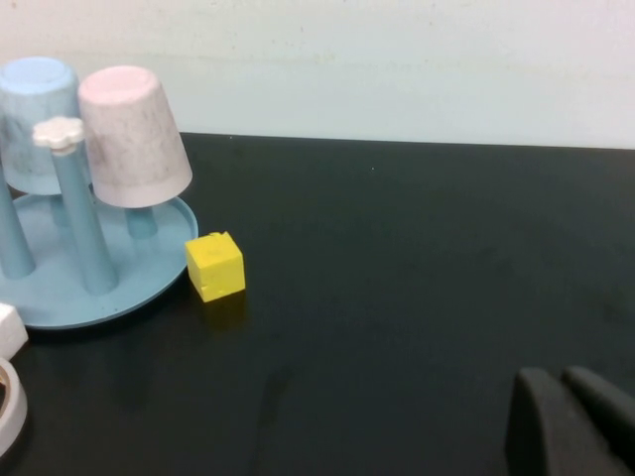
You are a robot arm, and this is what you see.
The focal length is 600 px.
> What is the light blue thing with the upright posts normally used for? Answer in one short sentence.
It is used for holding cups, often while they dry.
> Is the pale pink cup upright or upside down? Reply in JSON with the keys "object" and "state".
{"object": "pale pink cup", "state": "upside down"}
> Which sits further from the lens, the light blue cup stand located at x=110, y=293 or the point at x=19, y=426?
the light blue cup stand located at x=110, y=293
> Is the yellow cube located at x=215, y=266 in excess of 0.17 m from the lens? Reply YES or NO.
YES
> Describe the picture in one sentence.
A light blue stand holding a blue cup and a pink cup sits on a black table beside a yellow cube, with a pale wall behind and part of a dark gripper at the lower right.
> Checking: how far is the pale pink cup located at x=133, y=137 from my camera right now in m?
0.365 m
